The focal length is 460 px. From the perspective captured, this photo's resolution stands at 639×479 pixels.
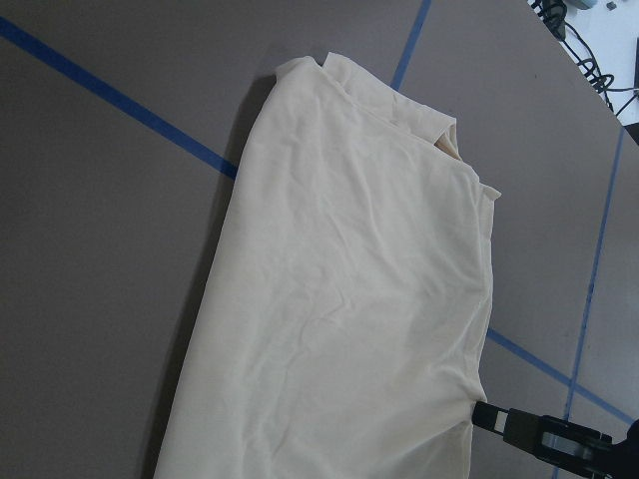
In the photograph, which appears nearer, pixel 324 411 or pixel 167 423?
pixel 167 423

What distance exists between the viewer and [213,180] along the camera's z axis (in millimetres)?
325

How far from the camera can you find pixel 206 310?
0.998 feet

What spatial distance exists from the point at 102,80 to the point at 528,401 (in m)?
0.515

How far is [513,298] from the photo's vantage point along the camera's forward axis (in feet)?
1.685

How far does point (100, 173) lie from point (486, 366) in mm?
403

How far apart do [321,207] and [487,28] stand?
32.1 cm

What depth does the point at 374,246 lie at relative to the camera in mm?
396

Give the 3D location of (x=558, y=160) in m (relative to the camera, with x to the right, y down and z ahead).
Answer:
(0.300, -0.104, 0.584)

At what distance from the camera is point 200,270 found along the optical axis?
1.036 ft

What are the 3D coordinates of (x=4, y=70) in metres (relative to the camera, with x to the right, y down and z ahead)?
(-0.177, -0.096, 0.258)

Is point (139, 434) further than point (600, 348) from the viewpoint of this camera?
No

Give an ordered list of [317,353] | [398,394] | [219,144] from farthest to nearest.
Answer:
[398,394]
[317,353]
[219,144]

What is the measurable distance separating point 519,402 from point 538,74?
0.392m

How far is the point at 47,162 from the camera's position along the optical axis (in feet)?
0.877

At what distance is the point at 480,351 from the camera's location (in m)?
0.461

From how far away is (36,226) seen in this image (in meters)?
0.262

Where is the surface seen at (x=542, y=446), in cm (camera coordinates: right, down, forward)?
(17.4, 16.0, 36.2)

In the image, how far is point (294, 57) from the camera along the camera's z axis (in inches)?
14.68

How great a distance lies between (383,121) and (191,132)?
0.171m

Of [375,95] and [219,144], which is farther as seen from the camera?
[375,95]

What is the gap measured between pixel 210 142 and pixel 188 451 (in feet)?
0.669

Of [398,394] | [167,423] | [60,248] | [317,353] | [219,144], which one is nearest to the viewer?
[60,248]
